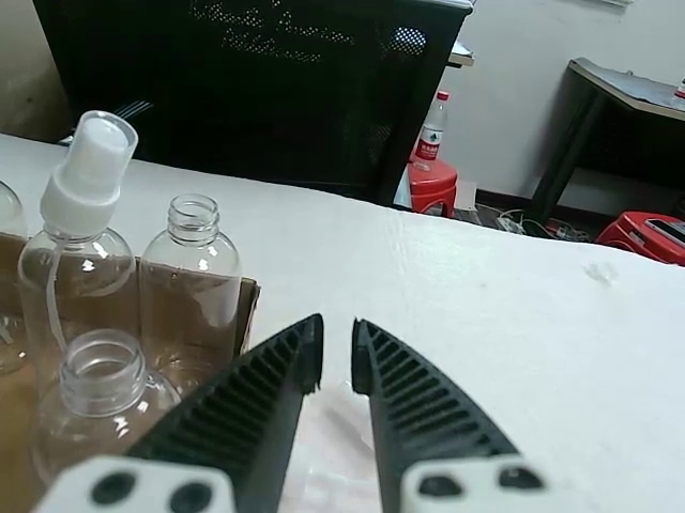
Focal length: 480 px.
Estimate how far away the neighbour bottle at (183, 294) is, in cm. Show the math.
Physical size ≈ 4.4 cm
Edge pixels: (140, 296), (239, 293)
Size in pixels = √((239 − 140)² + (296 − 293)²) = 99 px
Distance from the camera = focal length × physical size ÷ size in pixels = 480 × 4.4 ÷ 99 = 21.3 cm
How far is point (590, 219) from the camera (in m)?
2.311
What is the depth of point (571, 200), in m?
2.251
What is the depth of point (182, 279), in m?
0.208
